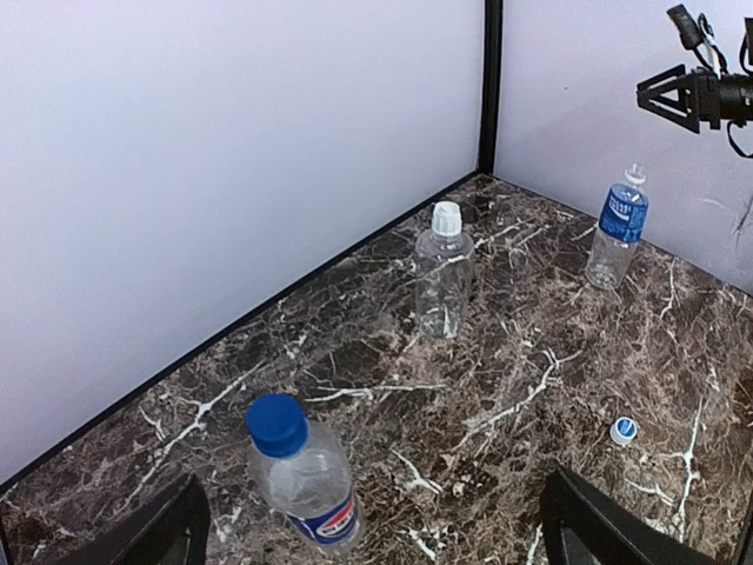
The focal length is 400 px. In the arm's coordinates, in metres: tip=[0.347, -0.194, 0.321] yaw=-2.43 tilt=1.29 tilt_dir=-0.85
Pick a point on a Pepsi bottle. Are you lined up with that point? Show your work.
Pepsi bottle: at (308, 483)
Going straight down, the gripper lands: below the image
Error right in the image ≈ -0.044 m
Error up in the image ≈ 0.054 m
Image right, in the arm's axes = (cos(yaw), sin(yaw)) = (cos(-2.43), sin(-2.43)) = (-0.757, -0.653)
Image up, in the arm's axes = (-sin(yaw), cos(yaw)) = (0.653, -0.757)
Move = error right * image right + error up * image up = -0.044 * (-0.757, -0.653) + 0.054 * (0.653, -0.757) = (0.069, -0.012) m
Target = tip + move = (0.347, -0.194) + (0.069, -0.012) = (0.416, -0.206) m
Distance to move = sqrt(0.069^2 + (-0.012)^2) = 0.070 m
Lined up (within 0.02 m)? 0.070 >= 0.02, so no
